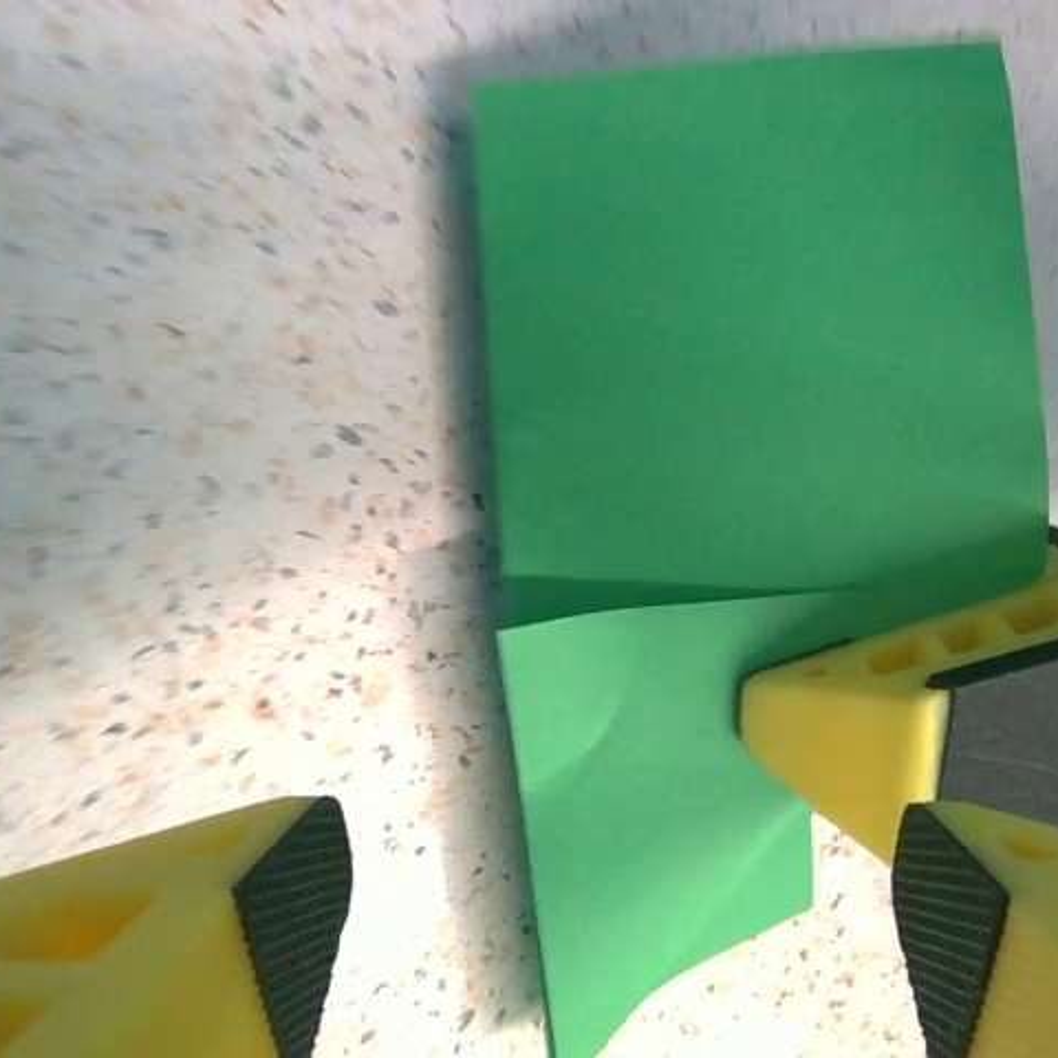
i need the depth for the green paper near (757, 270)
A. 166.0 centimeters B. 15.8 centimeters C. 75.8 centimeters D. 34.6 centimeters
B
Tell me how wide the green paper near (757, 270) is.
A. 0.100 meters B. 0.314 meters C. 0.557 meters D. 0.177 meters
A
